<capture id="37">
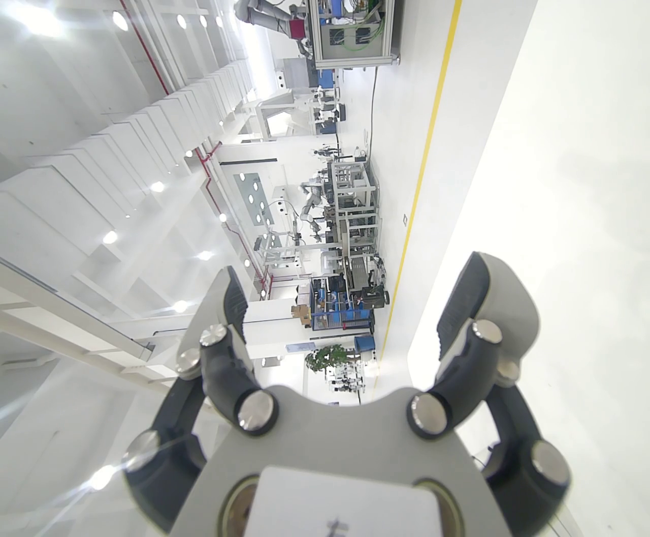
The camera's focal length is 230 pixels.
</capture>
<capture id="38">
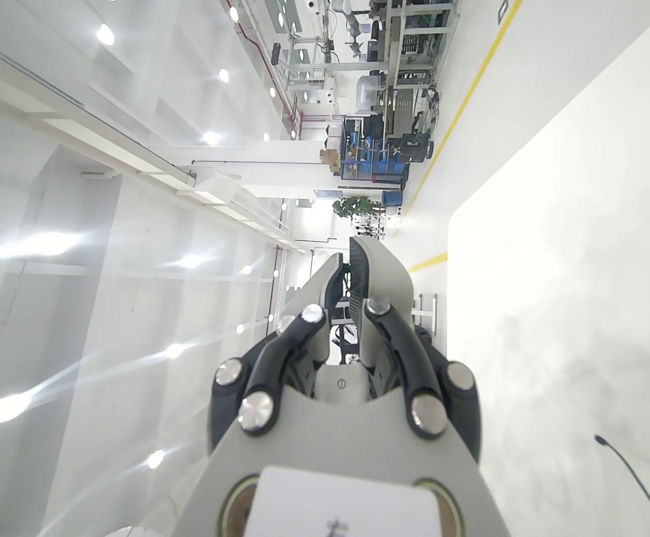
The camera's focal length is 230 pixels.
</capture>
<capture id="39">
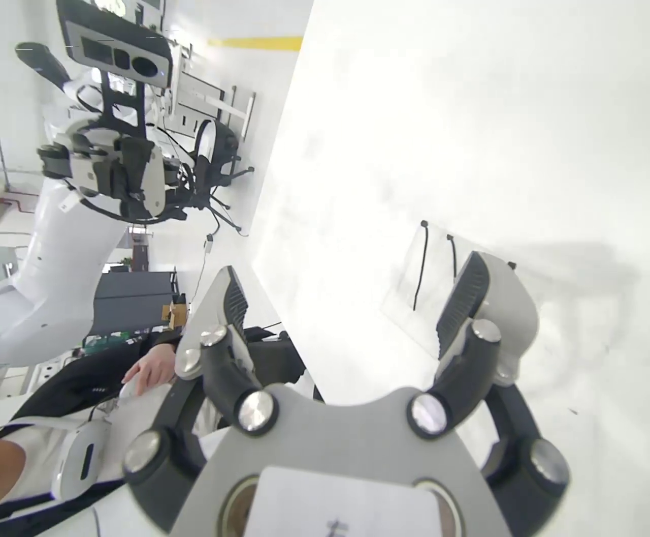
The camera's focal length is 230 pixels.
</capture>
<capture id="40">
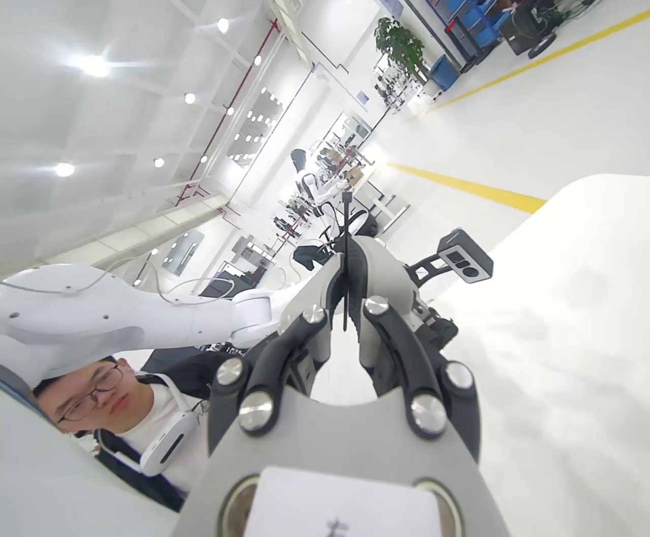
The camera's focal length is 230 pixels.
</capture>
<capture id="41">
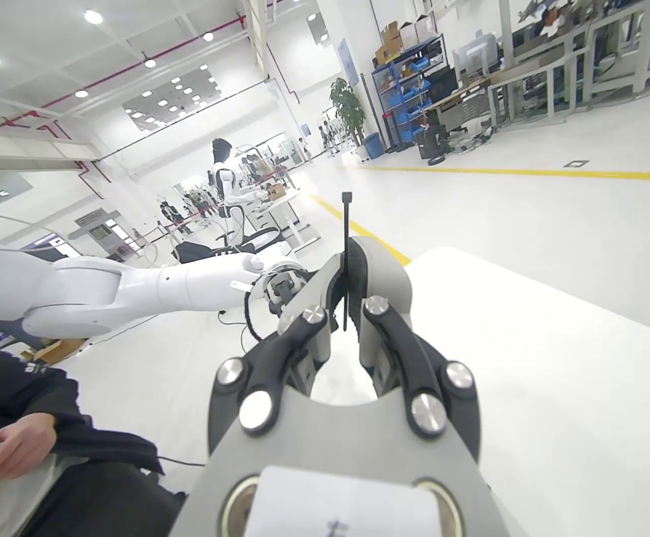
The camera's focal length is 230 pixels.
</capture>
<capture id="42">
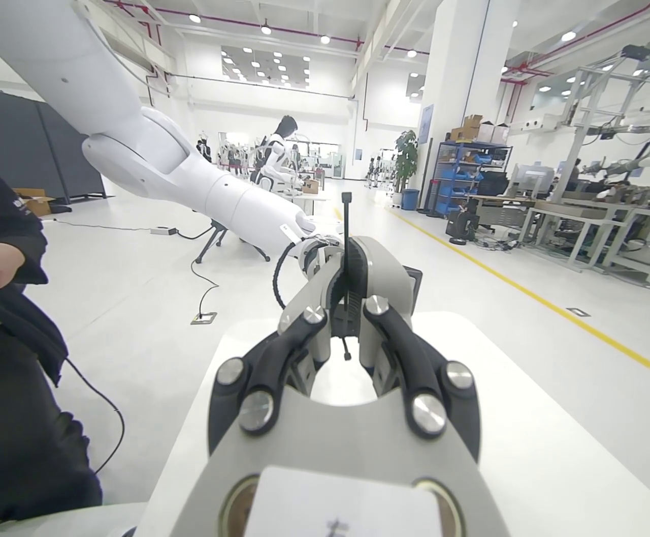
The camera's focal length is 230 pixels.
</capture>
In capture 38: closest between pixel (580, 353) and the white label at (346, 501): The white label at (346, 501).
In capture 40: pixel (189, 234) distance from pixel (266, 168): 9.7 feet.
